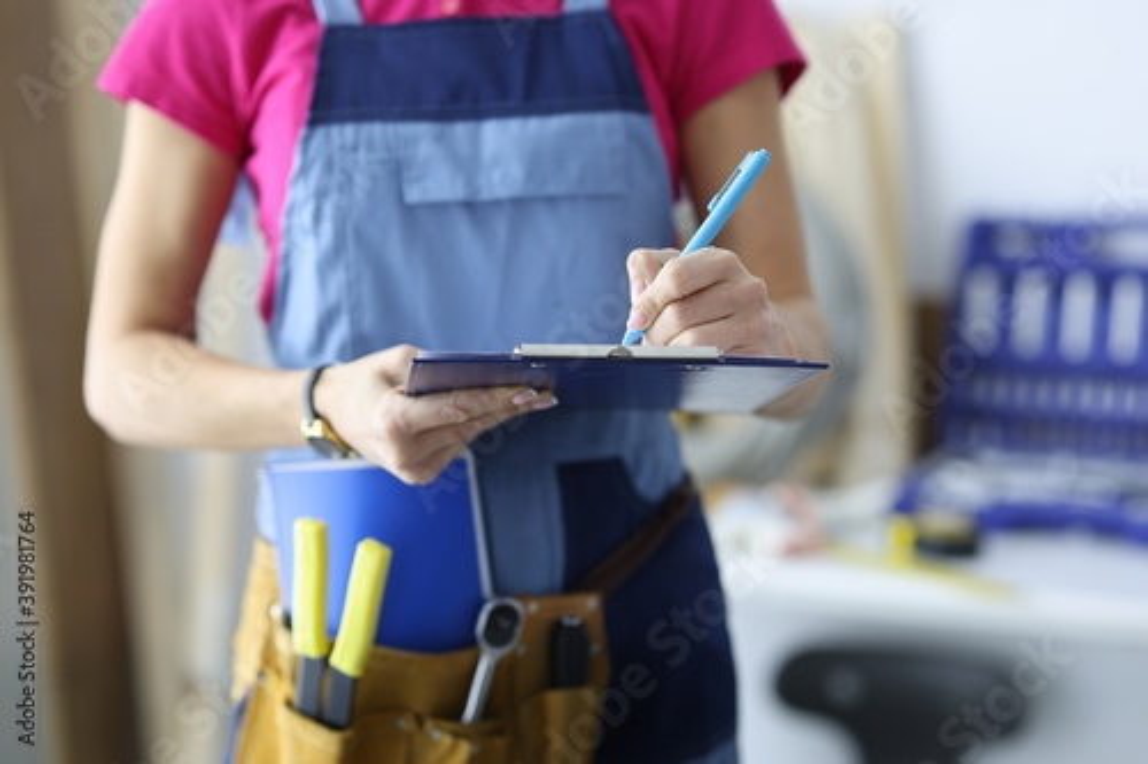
- What would a ruler say the blue pen is, lengthwise?
- 12.9 cm
- Figure out whether the tool belt or the clipboard is nearer the camera.
- the clipboard
- For the log: distance between the blue pen at pixel column 719, row 212 and the clipboard at pixel column 618, row 377?
- 10.6 cm
- I'm about to grab the blue pen. How wide is it?
- 1.3 cm
